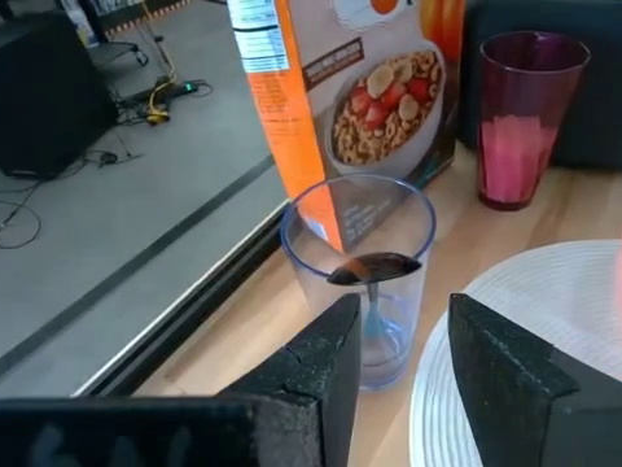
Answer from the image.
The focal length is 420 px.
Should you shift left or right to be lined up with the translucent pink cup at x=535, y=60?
right

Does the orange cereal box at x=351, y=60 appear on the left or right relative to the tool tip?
left

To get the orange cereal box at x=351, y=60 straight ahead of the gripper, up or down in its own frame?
up

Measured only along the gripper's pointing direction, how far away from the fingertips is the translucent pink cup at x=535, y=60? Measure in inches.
13.9 inches

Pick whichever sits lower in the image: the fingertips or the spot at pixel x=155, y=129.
the fingertips

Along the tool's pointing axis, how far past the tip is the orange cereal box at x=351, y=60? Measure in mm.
260 millimeters

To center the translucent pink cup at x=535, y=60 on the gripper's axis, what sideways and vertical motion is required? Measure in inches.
6.1 inches to the right and 3.1 inches up

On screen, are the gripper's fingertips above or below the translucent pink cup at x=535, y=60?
below

